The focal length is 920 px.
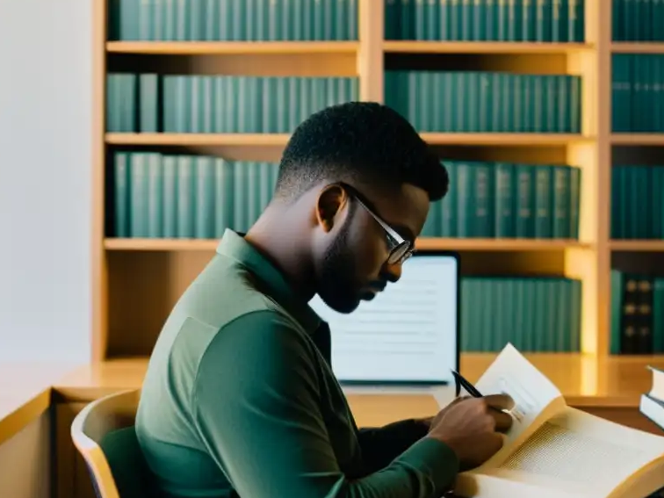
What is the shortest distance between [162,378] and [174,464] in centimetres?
10

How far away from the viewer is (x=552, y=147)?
2844mm

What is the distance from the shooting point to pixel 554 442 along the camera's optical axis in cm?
123

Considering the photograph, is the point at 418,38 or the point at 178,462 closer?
the point at 178,462

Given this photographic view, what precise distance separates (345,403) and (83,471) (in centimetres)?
114

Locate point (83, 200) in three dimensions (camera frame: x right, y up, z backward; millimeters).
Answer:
(-730, 142, -2698)

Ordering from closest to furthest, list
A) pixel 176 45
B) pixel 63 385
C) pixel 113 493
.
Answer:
pixel 113 493, pixel 63 385, pixel 176 45

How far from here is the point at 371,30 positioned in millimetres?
2520

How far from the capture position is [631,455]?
1.14 m

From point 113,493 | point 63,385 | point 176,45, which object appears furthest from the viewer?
point 176,45

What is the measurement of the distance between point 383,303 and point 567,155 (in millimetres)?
951

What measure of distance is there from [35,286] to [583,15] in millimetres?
1763

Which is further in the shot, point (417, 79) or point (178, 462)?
point (417, 79)

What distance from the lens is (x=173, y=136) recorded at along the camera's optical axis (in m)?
2.54

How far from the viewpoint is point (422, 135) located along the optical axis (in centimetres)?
255

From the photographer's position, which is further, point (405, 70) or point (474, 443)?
point (405, 70)

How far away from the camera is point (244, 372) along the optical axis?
1003 millimetres

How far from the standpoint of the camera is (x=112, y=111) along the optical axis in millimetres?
2564

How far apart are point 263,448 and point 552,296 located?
70.9 inches

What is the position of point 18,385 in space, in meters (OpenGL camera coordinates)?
(-0.74, -0.32, -2.18)

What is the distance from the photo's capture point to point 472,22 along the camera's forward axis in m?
2.58

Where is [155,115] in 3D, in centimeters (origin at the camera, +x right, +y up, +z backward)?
(-49, 37, -258)

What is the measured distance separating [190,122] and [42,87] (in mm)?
467
